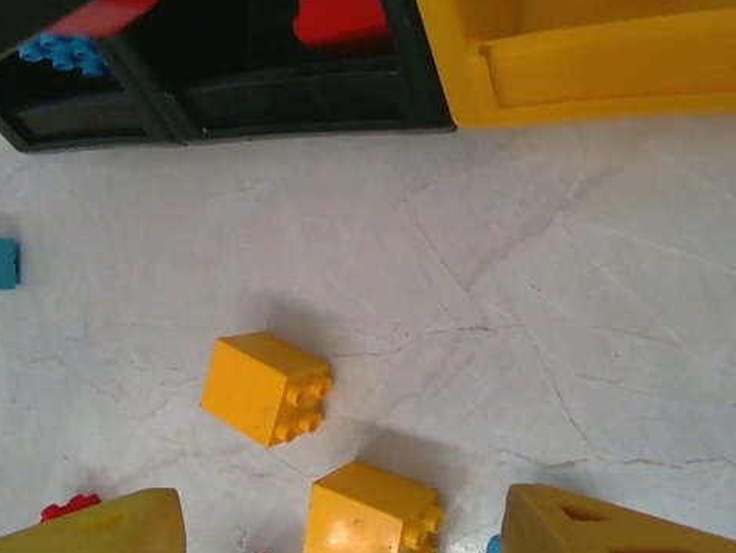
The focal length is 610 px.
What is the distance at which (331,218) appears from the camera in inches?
10.07

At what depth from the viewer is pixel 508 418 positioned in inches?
8.72

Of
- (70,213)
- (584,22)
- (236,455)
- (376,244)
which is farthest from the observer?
(70,213)

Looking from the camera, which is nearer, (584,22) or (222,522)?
(584,22)

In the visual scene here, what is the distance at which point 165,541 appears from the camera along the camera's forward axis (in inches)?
3.23

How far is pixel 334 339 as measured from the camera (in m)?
0.256

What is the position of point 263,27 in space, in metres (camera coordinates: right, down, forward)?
(-0.046, -0.109, 0.267)

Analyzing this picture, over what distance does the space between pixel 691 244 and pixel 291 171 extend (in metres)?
0.156

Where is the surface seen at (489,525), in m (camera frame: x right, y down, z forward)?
(0.045, 0.092, 0.225)

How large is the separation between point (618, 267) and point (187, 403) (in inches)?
8.16

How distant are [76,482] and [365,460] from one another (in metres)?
0.197

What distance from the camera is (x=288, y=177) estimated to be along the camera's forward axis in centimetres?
26.6

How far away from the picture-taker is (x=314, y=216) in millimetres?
260

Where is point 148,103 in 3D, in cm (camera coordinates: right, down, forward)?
(-8.8, -6.9, 23.9)

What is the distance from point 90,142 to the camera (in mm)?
282

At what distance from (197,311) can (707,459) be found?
8.55 inches

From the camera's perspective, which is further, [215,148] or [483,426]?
[215,148]

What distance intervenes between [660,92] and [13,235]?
363 mm

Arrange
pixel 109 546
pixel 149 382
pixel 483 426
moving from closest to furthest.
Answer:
pixel 109 546, pixel 483 426, pixel 149 382

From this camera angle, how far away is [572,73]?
0.560 feet

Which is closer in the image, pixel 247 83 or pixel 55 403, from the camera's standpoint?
pixel 247 83

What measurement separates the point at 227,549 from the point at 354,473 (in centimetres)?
9.6

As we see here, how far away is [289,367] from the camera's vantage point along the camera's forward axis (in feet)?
0.789
